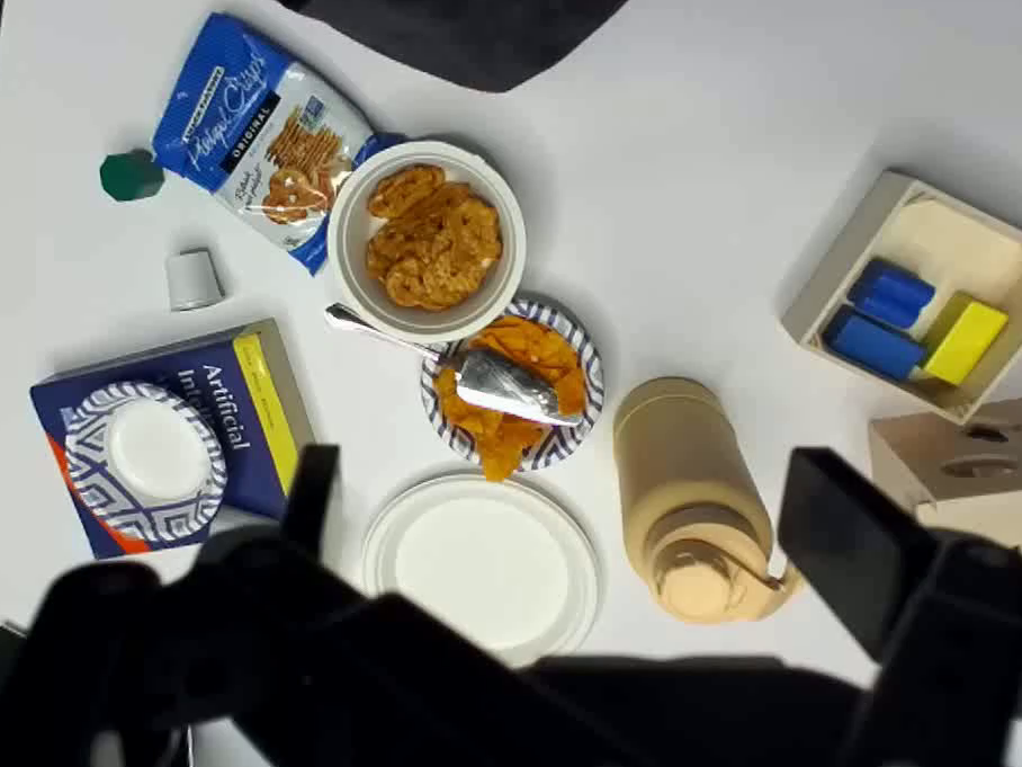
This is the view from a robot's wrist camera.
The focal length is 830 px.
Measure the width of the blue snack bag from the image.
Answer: Around 15.5 cm
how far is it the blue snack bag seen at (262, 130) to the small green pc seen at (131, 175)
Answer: Around 11.7 cm
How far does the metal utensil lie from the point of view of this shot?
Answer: Around 68.5 cm
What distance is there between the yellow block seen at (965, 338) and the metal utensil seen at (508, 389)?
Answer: Around 33.7 cm
